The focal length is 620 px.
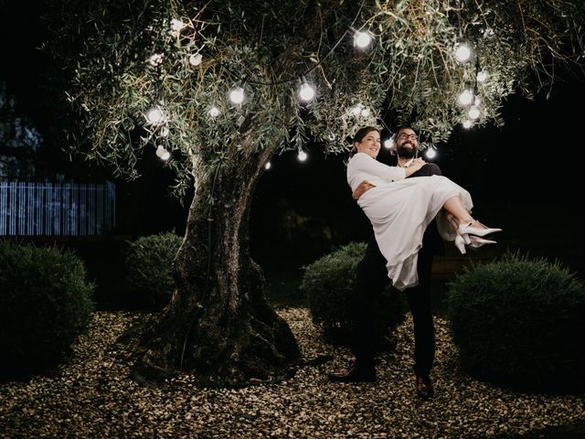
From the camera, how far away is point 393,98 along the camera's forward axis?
6.97 meters

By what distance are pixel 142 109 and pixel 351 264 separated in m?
3.16

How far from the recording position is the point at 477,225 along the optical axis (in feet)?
15.9

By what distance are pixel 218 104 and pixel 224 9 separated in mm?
890

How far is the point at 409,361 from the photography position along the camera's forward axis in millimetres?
6961

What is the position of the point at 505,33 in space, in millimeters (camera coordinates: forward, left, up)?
(6117, -2118, 1846)

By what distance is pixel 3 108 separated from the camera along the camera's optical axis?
1864 centimetres

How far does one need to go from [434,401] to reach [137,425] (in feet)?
8.62

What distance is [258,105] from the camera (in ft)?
18.9

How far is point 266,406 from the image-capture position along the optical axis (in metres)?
5.40

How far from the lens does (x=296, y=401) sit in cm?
555

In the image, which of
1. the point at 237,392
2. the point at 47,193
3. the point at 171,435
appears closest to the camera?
the point at 171,435

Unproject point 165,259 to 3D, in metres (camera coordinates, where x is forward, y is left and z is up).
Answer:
(9.91, 2.04, -0.64)

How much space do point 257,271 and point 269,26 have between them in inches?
109

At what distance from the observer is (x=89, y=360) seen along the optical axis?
6.75m

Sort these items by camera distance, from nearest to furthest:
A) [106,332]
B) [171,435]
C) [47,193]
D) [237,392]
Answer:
[171,435] < [237,392] < [106,332] < [47,193]

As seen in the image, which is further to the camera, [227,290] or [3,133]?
[3,133]

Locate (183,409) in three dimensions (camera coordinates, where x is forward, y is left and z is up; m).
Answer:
(5.26, 0.93, -1.62)

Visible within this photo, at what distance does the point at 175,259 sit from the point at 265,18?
273 cm

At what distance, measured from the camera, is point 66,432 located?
4699 millimetres

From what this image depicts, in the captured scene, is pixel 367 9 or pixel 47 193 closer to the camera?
pixel 367 9

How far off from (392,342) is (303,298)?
4.00 m

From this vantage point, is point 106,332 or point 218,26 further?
point 106,332
